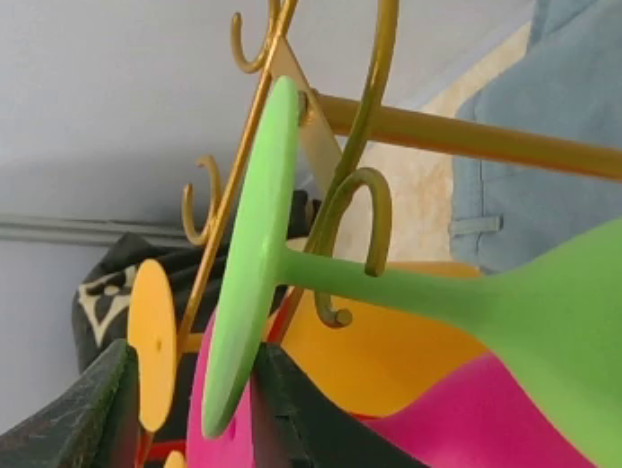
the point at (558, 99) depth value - 20.8 inches.
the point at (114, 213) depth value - 39.6 inches.
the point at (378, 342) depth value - 12.9 inches.
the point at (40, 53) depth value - 24.5 inches.
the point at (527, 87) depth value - 21.6 inches.
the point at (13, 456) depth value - 3.2 inches.
